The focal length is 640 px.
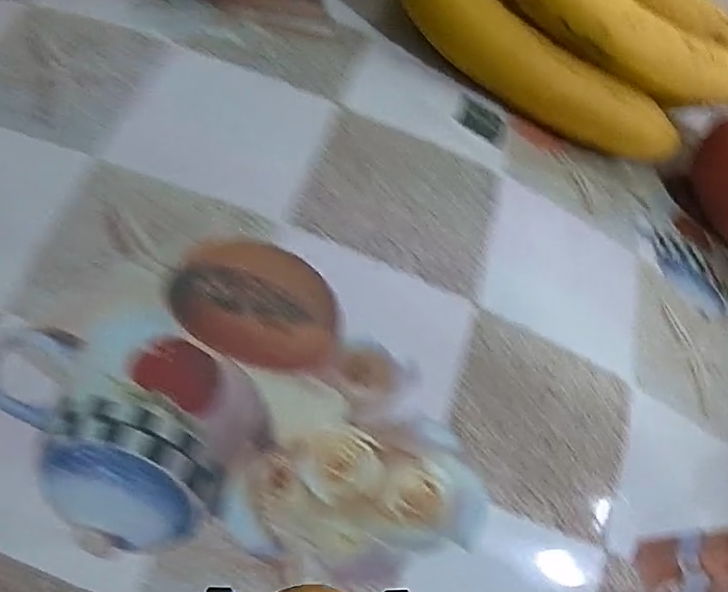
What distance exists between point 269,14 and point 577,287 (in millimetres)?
169

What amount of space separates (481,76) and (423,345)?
5.30 inches

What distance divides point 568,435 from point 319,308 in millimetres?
91

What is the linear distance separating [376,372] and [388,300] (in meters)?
0.025

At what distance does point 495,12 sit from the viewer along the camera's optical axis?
0.254m

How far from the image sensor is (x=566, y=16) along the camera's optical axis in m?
0.244

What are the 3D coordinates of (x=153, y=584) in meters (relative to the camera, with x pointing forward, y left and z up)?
(0.142, 0.053, -0.071)

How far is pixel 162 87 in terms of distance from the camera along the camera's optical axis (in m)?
0.217

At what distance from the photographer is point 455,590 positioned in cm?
16.6

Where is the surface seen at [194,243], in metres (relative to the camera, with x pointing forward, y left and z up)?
(0.191, 0.051, 0.017)

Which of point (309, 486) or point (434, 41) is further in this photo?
point (434, 41)

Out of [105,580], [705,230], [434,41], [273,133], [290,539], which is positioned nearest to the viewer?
[105,580]

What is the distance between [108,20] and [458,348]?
186mm

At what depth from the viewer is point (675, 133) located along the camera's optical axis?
274 mm

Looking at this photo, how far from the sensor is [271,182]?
210 millimetres

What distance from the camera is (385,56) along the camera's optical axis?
265 millimetres

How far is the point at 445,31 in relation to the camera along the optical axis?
25.8 centimetres

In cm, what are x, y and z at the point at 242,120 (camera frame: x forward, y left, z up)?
(22.0, 4.1, 6.4)

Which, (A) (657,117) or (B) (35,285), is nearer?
(B) (35,285)

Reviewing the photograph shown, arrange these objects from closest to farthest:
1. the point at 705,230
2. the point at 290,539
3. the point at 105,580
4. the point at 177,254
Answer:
the point at 105,580 < the point at 290,539 < the point at 177,254 < the point at 705,230

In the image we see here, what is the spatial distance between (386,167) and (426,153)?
0.020 metres

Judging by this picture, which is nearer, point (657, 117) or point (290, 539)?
point (290, 539)

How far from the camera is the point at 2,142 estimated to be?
0.616 feet
